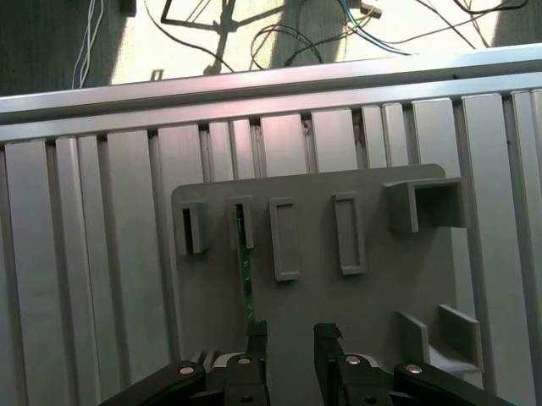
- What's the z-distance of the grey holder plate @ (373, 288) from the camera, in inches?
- approx. 9.8 in
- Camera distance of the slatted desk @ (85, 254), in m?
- approx. 0.255 m
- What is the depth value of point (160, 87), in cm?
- approx. 25.8 cm
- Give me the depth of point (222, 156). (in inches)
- approx. 10.2 in
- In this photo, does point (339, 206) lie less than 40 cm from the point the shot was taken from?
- yes
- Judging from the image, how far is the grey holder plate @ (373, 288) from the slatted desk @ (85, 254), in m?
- approx. 0.220 m
